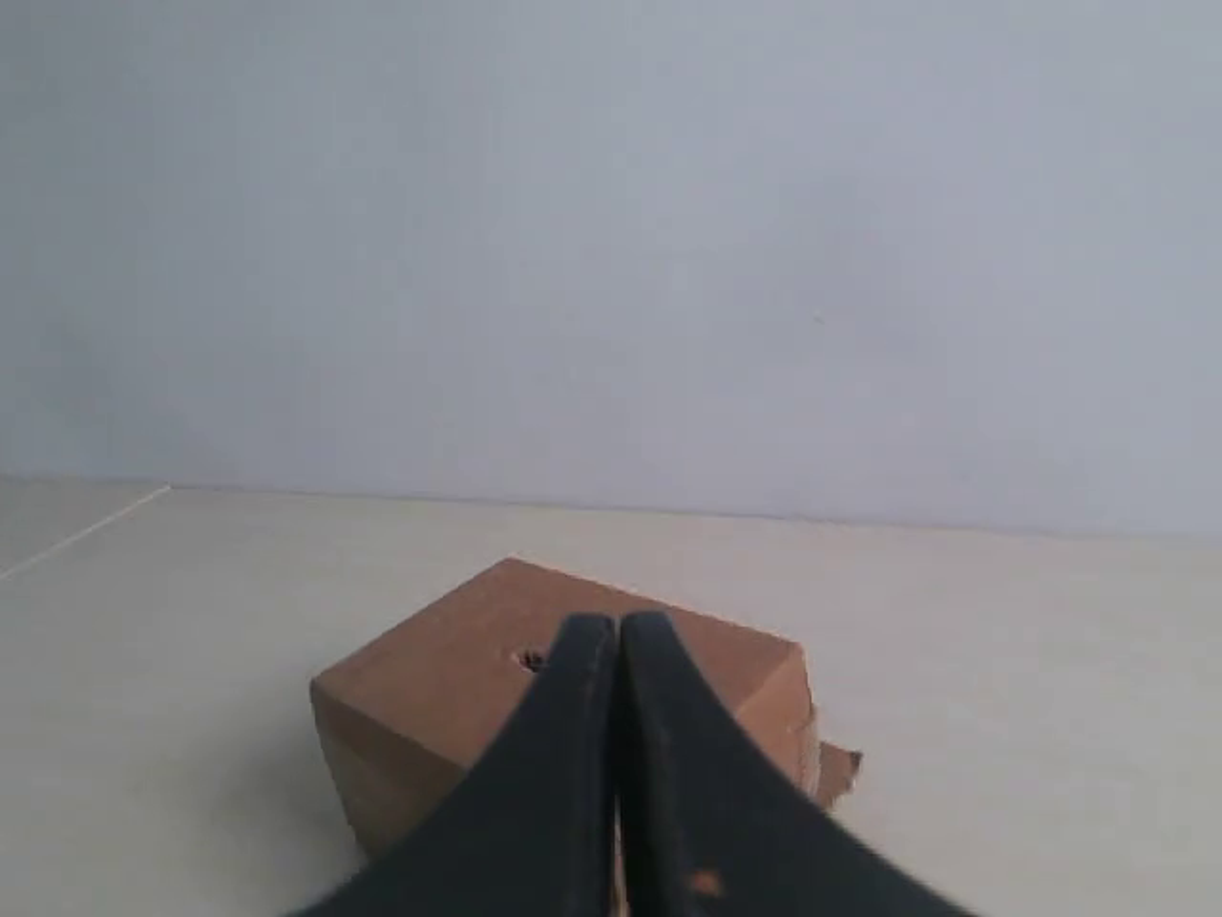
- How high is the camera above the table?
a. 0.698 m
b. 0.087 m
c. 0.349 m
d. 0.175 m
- c. 0.349 m
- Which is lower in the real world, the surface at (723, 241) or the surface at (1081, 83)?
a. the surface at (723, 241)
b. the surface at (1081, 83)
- a. the surface at (723, 241)
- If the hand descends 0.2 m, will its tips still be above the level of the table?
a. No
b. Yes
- b. Yes
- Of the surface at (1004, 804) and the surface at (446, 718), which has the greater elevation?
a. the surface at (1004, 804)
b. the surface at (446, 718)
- b. the surface at (446, 718)
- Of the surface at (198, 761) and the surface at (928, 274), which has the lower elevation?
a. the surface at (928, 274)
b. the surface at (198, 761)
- b. the surface at (198, 761)
